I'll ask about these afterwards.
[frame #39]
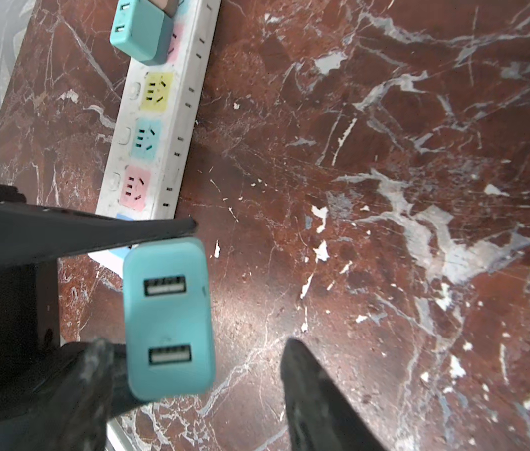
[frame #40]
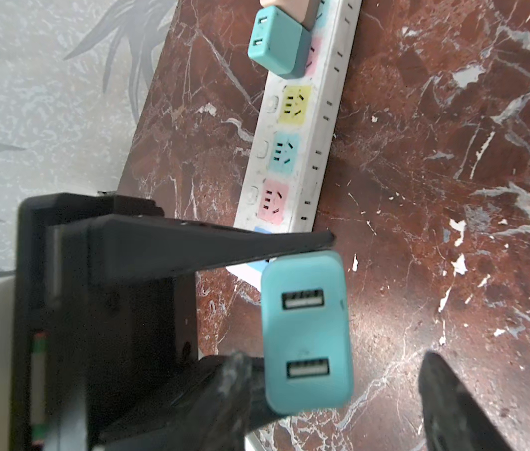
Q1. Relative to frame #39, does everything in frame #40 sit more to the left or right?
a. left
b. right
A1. b.

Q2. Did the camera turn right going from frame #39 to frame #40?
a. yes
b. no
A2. b.

